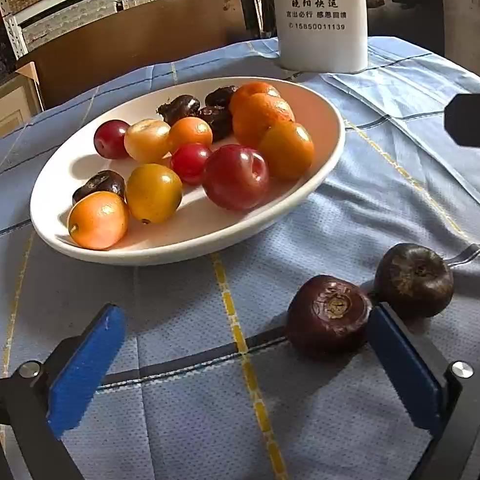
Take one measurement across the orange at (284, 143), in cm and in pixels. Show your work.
True size ≈ 3.7 cm
Opposite edges: (275, 124), (300, 176)
Size in the image = √((300 - 275)² + (176 - 124)²) = 58 px
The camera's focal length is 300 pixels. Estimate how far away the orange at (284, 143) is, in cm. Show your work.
Distance from the camera = focal length · true size / size in the image = 300 · 3.7 / 58 = 19.1 cm
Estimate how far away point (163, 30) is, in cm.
91.7
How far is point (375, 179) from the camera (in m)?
0.21
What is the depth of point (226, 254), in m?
0.18
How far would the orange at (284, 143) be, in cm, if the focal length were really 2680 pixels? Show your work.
Distance from the camera = focal length · true size / size in the image = 2680 · 3.7 / 58 = 171.0 cm
